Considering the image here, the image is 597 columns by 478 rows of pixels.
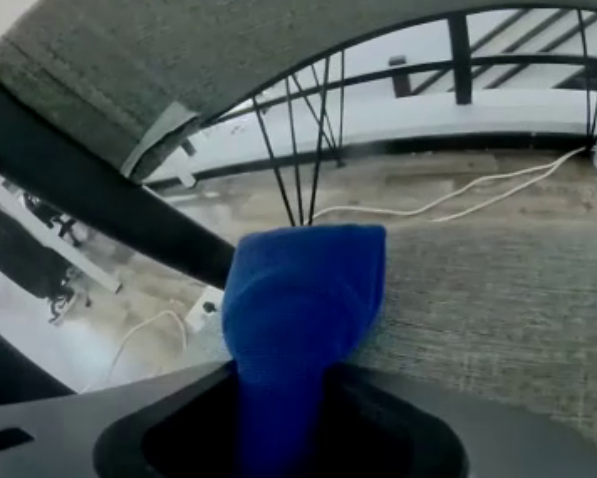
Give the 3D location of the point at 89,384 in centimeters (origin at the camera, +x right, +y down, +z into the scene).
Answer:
(-79.0, 56.4, 70.8)

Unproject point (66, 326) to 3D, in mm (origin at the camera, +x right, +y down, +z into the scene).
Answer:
(-1227, 468, 1001)

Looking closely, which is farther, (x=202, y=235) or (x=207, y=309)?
(x=207, y=309)

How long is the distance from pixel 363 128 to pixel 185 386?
0.968 metres

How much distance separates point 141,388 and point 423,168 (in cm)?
87.7

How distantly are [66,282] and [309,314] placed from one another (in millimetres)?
1727

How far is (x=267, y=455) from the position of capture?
0.075 m

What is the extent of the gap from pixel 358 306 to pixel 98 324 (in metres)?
1.256

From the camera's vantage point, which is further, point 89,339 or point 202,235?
point 89,339

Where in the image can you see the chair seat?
(547, 316)

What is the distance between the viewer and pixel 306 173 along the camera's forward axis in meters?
0.984

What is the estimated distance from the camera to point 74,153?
0.323 feet

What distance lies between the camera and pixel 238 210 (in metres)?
1.007

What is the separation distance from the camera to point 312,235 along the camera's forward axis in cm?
10.5

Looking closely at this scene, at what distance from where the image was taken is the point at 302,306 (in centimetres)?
9.4

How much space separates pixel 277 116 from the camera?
1.086 m

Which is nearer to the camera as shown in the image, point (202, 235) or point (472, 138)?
point (202, 235)

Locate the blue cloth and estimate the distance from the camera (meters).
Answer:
(304, 299), 0.095 meters

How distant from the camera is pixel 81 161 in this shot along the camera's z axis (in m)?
0.102
